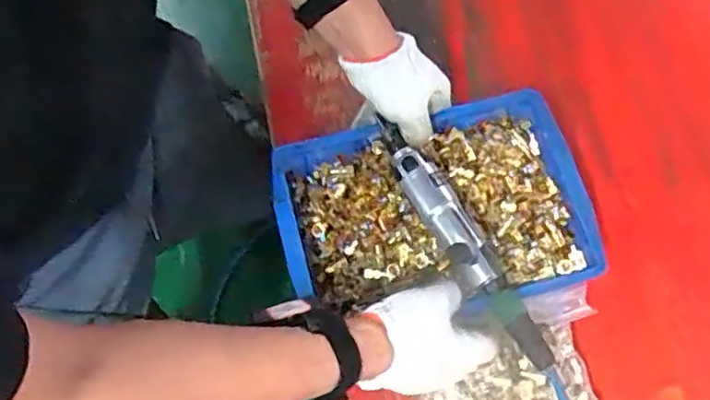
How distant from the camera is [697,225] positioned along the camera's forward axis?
2.390ft

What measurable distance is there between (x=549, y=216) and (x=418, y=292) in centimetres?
17.4

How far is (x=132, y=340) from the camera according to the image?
1.433ft

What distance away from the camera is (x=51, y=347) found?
1.293 ft

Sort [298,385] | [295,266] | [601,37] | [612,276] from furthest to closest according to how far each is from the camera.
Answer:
1. [601,37]
2. [612,276]
3. [295,266]
4. [298,385]

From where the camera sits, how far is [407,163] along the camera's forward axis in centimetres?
64.2

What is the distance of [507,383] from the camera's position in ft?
2.030

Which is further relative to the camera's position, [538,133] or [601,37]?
[601,37]

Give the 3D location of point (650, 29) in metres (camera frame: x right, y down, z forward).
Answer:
(0.347, -0.201, 0.781)

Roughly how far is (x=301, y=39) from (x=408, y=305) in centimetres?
37.6

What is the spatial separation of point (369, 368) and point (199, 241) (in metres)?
1.022

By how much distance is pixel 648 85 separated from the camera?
0.768m

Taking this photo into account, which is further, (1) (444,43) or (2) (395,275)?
(1) (444,43)

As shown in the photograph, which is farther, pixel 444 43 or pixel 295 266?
pixel 444 43

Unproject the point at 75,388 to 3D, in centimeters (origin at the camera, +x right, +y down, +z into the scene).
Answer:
(-16.3, 11.0, 38.7)

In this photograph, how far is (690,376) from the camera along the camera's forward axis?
26.70 inches

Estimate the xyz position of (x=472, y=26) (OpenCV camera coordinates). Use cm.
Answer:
(14.3, -21.1, 80.9)

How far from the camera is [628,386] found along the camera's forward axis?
67.3 centimetres

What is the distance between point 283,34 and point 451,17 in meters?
0.206

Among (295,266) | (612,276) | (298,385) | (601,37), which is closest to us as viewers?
(298,385)

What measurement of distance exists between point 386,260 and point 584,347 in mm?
223

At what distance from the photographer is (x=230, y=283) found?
4.862 ft

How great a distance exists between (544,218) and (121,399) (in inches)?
16.91
